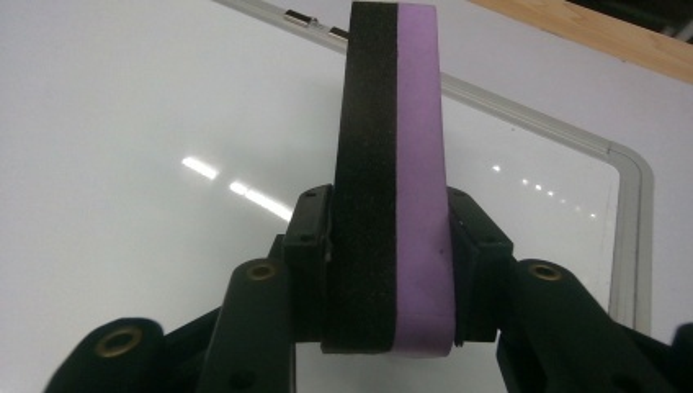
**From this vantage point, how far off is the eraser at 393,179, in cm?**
9.4 cm

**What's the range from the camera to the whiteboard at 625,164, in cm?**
20.1 cm

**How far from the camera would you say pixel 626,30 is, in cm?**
32.5 cm

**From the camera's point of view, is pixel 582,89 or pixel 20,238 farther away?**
pixel 582,89

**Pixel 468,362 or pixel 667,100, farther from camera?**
pixel 667,100

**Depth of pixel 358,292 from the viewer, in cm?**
8.1 cm

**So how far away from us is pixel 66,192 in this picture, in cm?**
16.4 cm

